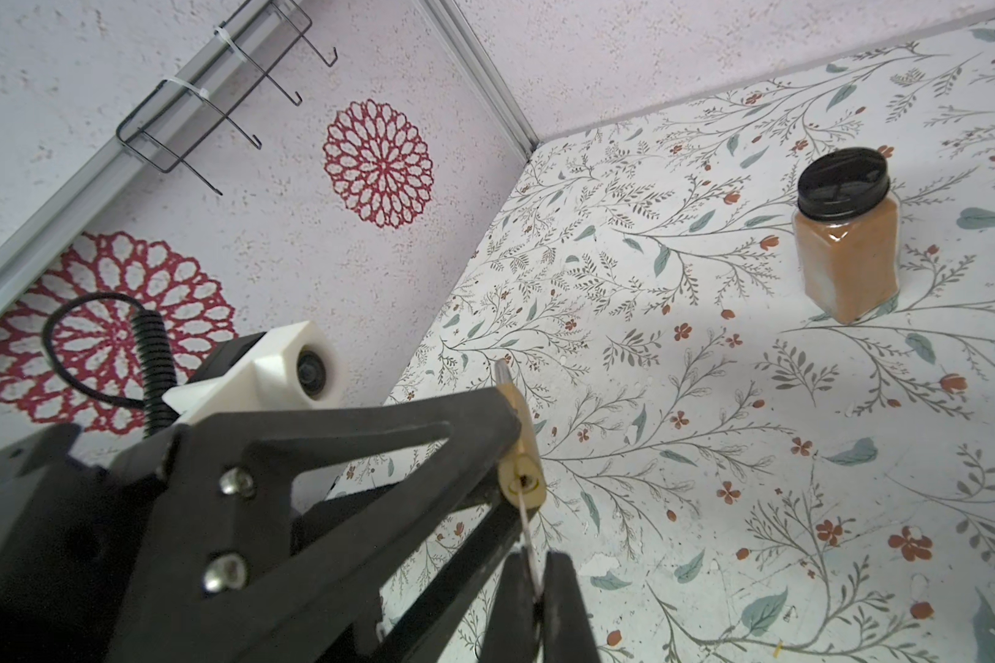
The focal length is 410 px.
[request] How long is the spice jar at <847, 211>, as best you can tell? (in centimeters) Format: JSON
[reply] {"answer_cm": 10.7}
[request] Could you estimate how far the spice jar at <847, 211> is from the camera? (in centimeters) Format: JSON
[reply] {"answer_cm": 22.8}
